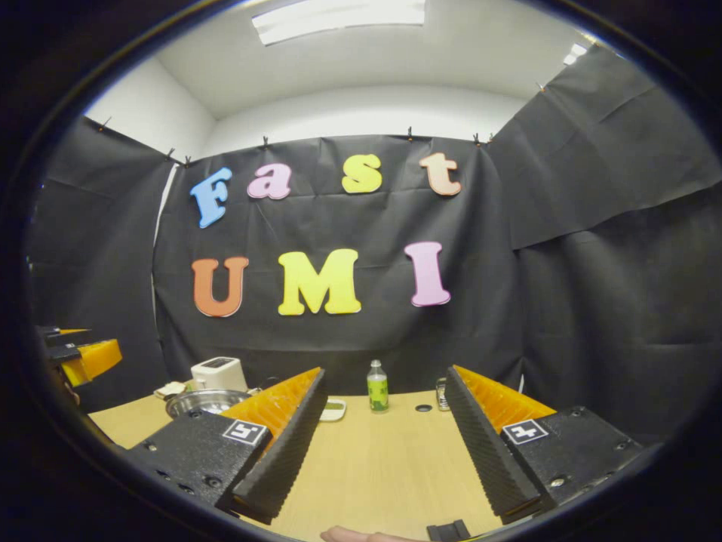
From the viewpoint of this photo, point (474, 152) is 48.1 inches away.
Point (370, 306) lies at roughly 39.8 inches from the camera.
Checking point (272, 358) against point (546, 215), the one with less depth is point (546, 215).
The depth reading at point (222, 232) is 43.3 inches.
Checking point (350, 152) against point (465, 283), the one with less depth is point (465, 283).
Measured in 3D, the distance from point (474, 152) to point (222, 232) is 60.8 inches.
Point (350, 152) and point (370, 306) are 38.4 inches apart.
